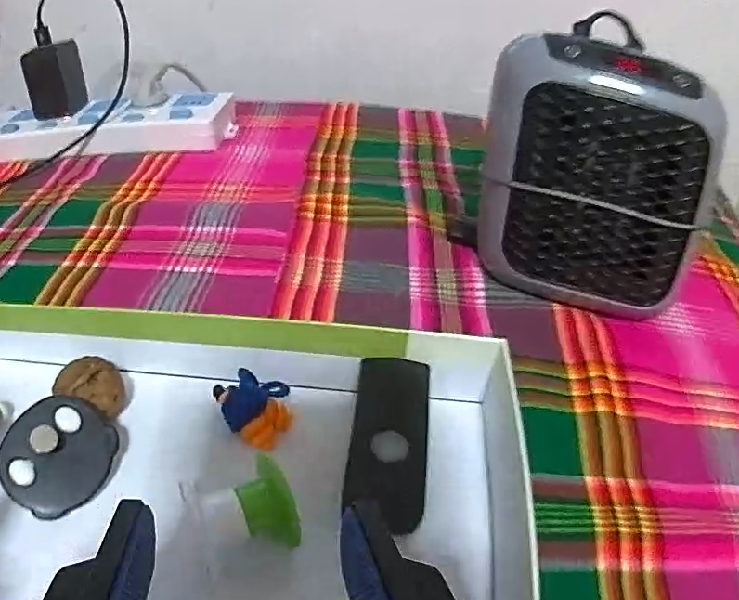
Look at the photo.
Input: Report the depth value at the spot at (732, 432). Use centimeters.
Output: 23.4 centimeters
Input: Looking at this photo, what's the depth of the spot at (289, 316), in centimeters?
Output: 26.7 centimeters
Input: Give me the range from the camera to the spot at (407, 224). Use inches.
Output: 13.5 inches
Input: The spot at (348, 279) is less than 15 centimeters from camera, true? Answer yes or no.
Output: No
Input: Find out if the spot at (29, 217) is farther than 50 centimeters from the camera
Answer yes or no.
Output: No
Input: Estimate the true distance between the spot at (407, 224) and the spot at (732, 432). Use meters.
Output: 0.217 meters
